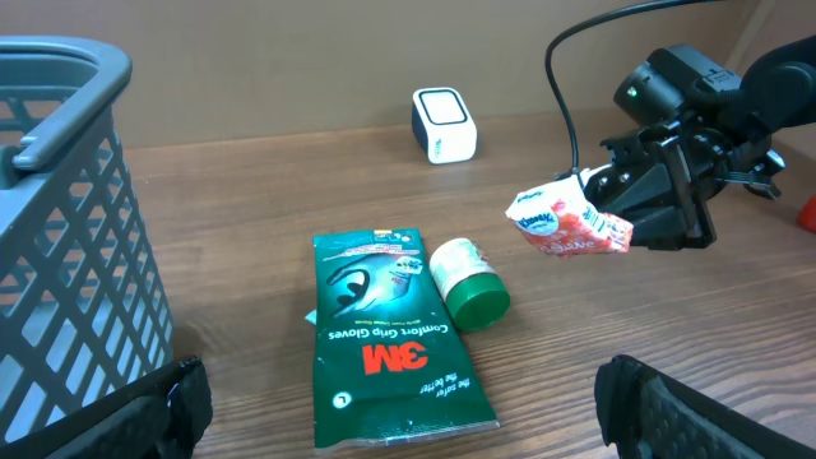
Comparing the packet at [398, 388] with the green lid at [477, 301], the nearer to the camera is the packet.
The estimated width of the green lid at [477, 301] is 62 mm.
